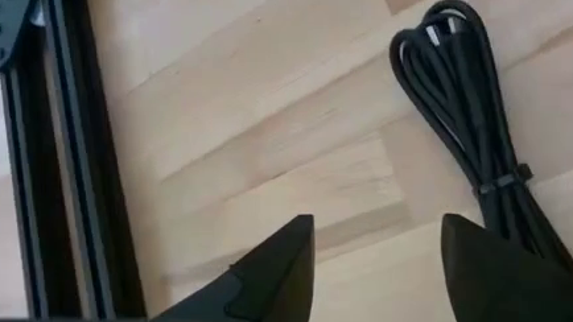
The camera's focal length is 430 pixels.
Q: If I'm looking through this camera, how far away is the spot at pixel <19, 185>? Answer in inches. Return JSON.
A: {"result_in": 12.4}
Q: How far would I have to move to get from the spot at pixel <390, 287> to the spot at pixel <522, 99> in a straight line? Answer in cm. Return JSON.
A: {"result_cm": 10.3}
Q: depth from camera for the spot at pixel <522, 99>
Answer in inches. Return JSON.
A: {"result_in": 6.9}
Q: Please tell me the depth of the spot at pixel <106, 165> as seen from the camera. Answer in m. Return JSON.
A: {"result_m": 0.292}
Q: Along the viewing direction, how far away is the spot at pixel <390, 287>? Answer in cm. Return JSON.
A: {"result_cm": 19.6}
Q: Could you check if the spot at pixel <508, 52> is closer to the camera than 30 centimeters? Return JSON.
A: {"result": true}
